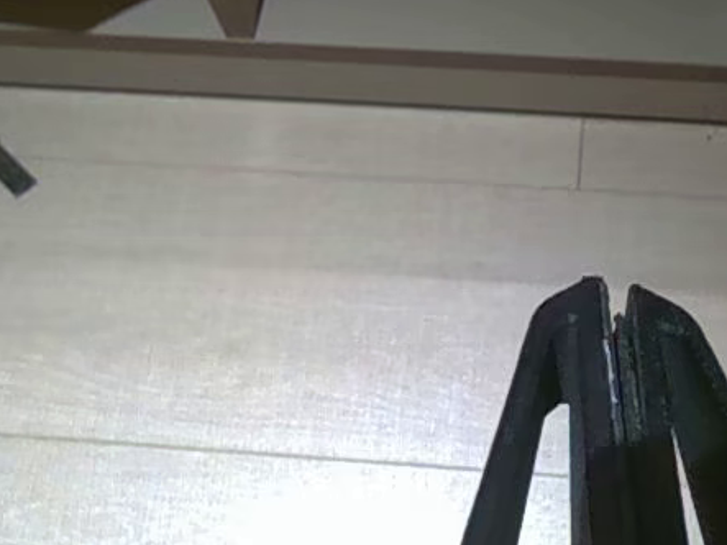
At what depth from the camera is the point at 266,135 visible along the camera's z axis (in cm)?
77.2

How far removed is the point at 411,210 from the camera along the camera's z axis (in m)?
0.73

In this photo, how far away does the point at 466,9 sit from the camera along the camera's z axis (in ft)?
2.30

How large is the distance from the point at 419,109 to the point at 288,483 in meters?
0.27

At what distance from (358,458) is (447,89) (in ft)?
0.83

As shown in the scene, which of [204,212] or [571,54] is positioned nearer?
[571,54]

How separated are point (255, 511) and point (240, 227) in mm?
194

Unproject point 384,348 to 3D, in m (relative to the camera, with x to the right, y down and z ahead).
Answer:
(0.016, 0.050, 0.704)

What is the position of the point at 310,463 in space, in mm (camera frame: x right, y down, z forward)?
(-31, 121, 684)

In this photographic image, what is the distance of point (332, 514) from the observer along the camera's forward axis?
670 millimetres

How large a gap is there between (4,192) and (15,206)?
0.01 m

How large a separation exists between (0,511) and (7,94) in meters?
0.30

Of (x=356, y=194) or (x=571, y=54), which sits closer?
(x=571, y=54)

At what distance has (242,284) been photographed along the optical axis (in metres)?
0.74

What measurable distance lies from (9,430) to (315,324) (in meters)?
0.21

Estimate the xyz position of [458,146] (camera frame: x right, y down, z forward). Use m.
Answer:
(0.068, -0.086, 0.747)

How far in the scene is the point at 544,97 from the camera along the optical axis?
0.72m

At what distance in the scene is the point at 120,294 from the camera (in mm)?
747

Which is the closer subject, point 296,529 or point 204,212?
point 296,529

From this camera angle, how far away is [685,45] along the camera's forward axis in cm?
66.7

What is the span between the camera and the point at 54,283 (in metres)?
0.76
